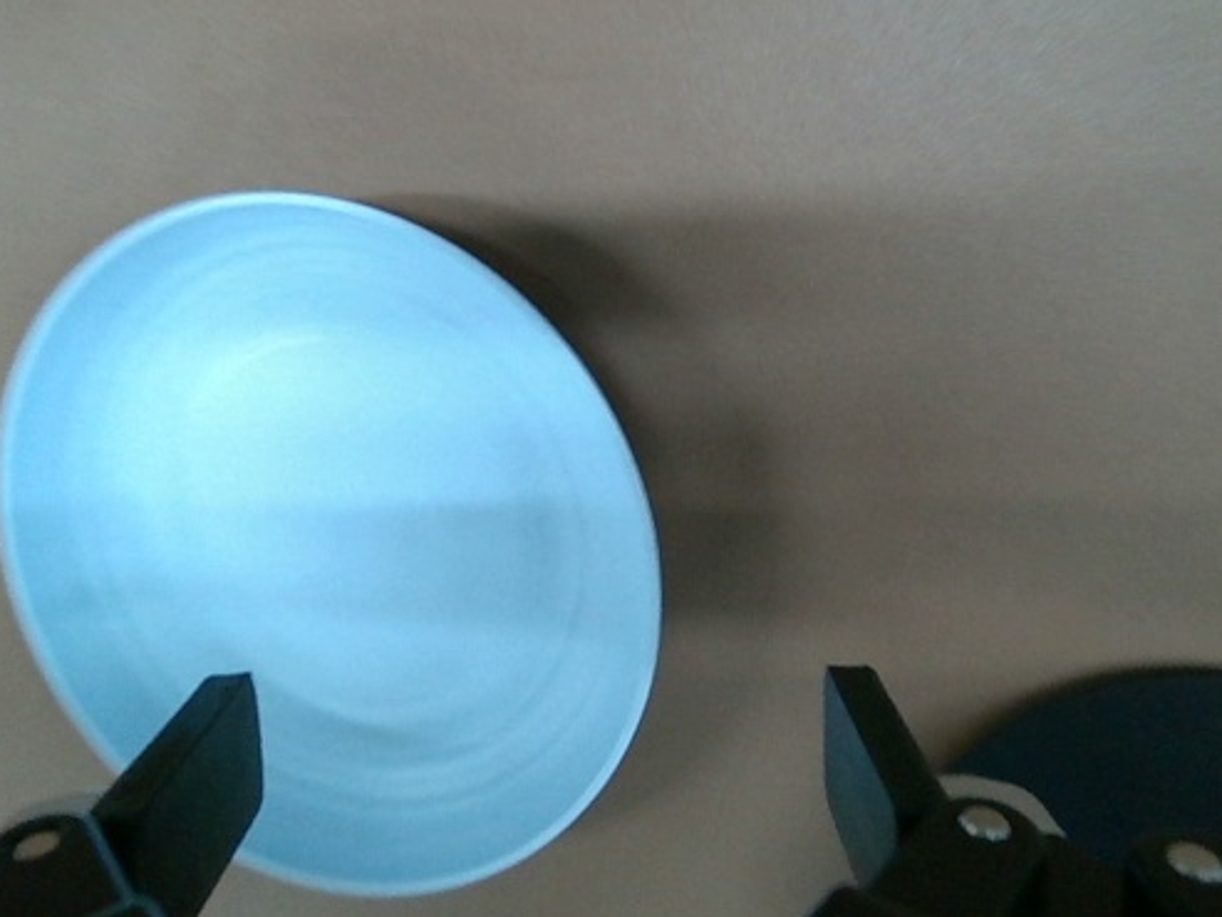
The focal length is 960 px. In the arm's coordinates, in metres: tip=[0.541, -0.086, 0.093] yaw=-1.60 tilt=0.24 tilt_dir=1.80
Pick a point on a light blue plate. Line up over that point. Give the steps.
Light blue plate: pixel (306, 457)
Where the gripper would land: (637, 512)
Offset right in the image ≈ -0.102 m
Offset up in the image ≈ 0.005 m
Image right, in the arm's axes = (cos(yaw), sin(yaw)) = (cos(-1.60), sin(-1.60)) = (-0.029, -1.000)
Image up, in the arm's axes = (-sin(yaw), cos(yaw)) = (1.000, -0.029)
Move = offset right × image right + offset up × image up = -0.102 × (-0.029, -1.000) + 0.005 × (1.000, -0.029) = (0.008, 0.102) m
Goal = tip + move = (0.541, -0.086) + (0.008, 0.102) = (0.549, 0.016) m
Length of the move = √(0.008² + 0.102²) = 0.102 m
Lined up before moving (within 0.02 m)? 0.102 ≥ 0.02, so no
